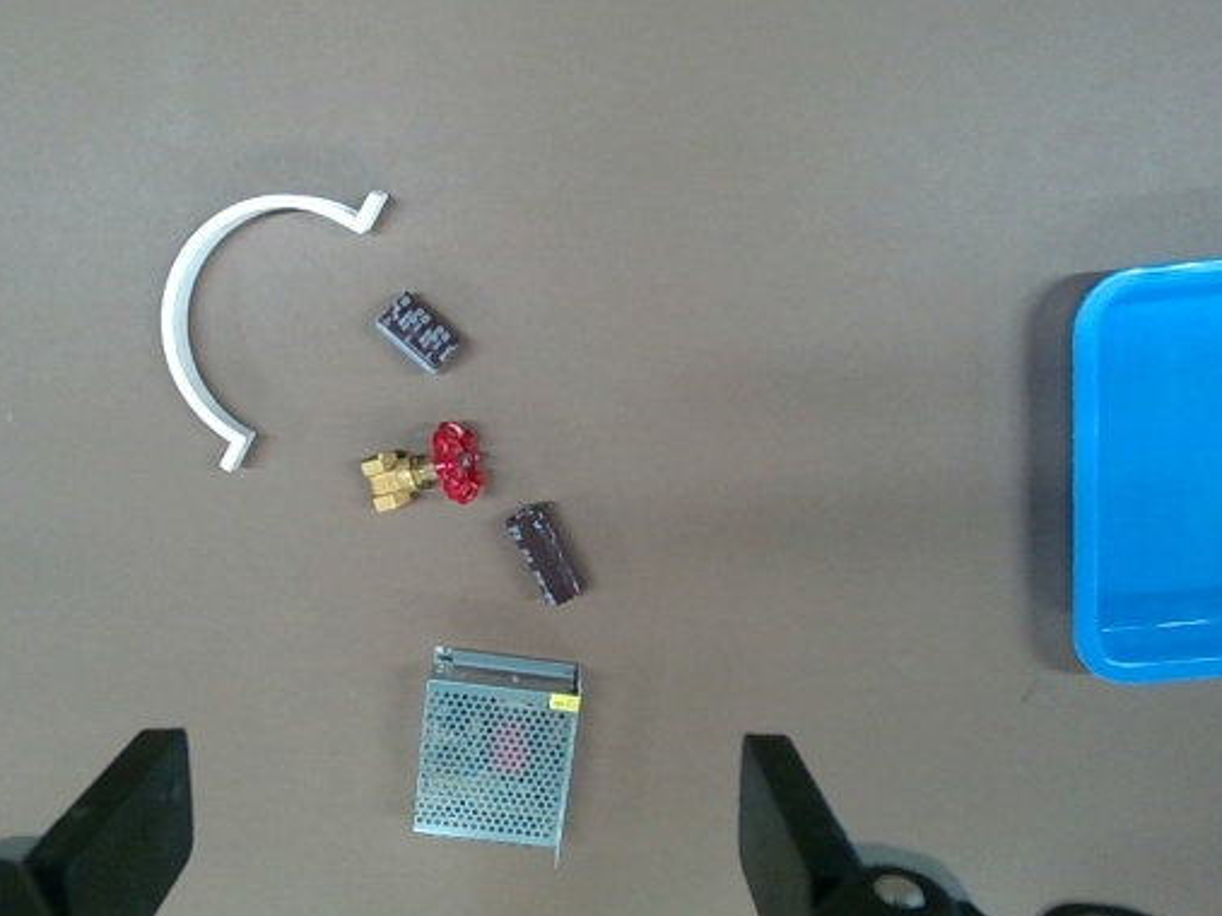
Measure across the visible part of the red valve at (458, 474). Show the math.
Real size ≈ 4.9 cm
Edges: (452, 424), (462, 503)
Apparent size = sqrt((462 - 452)^2 + (503 - 424)^2) = 80 px
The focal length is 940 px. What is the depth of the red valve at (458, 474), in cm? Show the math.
Distance = focal length * real size / apparent size = 940 * 4.9 / 80 = 57.6 cm
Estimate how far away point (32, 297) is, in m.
0.599
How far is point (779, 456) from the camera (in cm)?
60.6
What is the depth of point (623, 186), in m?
0.579
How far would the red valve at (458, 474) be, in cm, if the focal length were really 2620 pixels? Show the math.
Distance = focal length * real size / apparent size = 2620 * 4.9 / 80 = 160.5 cm
